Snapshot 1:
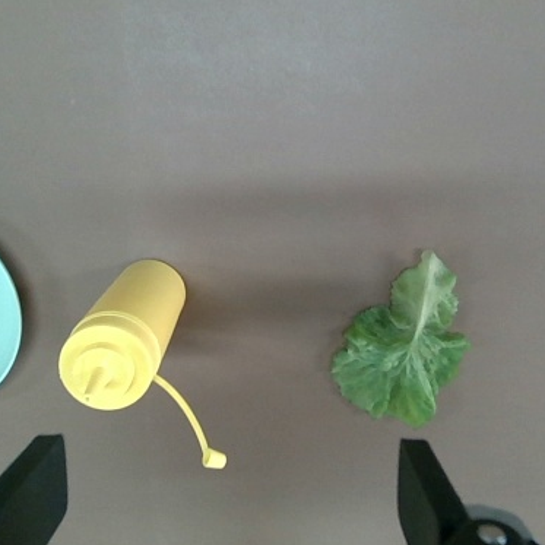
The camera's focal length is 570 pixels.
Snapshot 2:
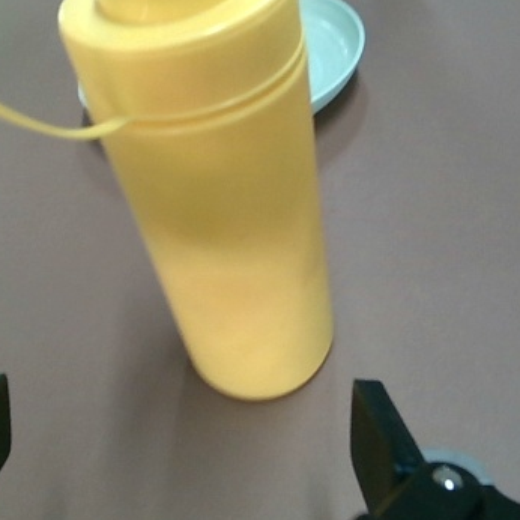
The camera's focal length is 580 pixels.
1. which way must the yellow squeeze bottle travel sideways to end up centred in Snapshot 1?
right
